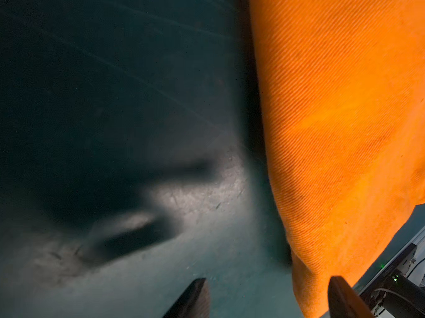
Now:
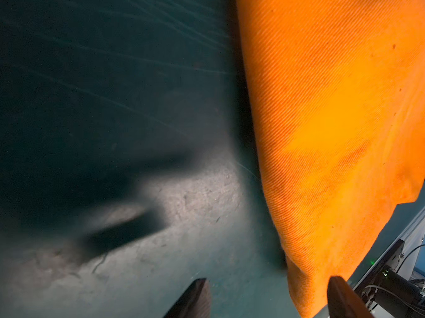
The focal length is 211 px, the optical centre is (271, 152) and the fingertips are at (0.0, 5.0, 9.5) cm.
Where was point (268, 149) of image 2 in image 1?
[276, 127]
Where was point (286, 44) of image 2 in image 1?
out of view
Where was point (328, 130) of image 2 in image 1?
[344, 112]
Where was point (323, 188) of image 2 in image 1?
[337, 177]
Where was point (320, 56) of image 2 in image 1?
[340, 18]
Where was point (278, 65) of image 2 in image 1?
[291, 25]
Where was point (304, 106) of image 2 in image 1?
[319, 78]
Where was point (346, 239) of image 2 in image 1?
[357, 237]
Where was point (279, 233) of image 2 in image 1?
[285, 224]
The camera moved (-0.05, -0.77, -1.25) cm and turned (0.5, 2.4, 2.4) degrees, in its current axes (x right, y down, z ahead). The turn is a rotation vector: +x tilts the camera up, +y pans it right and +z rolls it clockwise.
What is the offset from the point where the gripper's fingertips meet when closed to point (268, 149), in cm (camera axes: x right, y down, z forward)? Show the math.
Match in image 1: (276, 127)
Lens distortion: small
With the camera's turn undone = (276, 127) rotated by (-0.5, -2.4, -2.4) degrees = (266, 129)
Shift in y = 129 - 149 = -20 px
Pixels from centre = 129 - 152 = -23 px
Depth = (focal length × move down - pixels from centre × move ahead) / shift = (211 × (-0.77) - (-23) × (-1.25)) / (-20) = (-162.47 - 28.75) / (-20) = -191.22 / (-20) = 9.6 cm
Right of the camera = (x - centre x) × depth / focal length = (268 - 271) × 9.6 / 211 = -0.1 cm
Down from the camera = (y - centre y) × depth / focal length = (149 - 152) × 9.6 / 211 = -0.1 cm
Offset = (right, down, depth) - fingertips = (-0.1, -0.1, 9.6) - (0.0, 5.0, 9.5) = (-0.1, -5.1, 0.1) cm
Between the fingers? no
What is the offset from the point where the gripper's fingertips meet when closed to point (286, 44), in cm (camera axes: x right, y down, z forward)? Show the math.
Match in image 1: out of view, so can't triangulate
Depth ≈ 8.7 cm
Right of the camera ≈ 0.6 cm
Down from the camera ≈ -4.2 cm
Offset = (right, down, depth) - fingertips = (0.6, -4.2, 8.7) - (0.0, 5.0, 9.5) = (0.6, -9.2, -0.8) cm
Between the fingers? no
